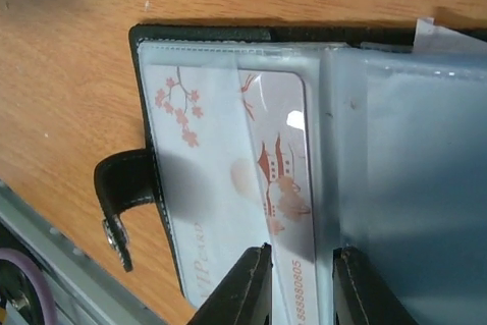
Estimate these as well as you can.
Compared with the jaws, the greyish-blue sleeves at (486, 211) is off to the right.
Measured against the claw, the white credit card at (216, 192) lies left.
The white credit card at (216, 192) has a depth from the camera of 0.112 metres.
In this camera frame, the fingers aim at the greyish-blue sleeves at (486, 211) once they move up.
